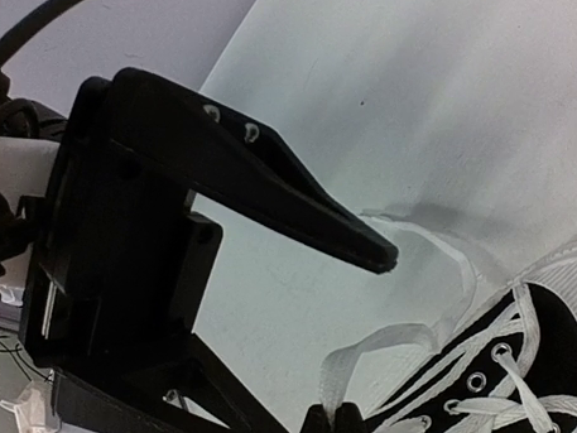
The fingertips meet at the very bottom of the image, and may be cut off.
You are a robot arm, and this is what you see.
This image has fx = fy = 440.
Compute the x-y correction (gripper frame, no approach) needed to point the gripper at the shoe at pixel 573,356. right by 8.9 centimetres, down by 3.0 centimetres
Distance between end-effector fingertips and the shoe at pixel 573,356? approx. 10.2 centimetres
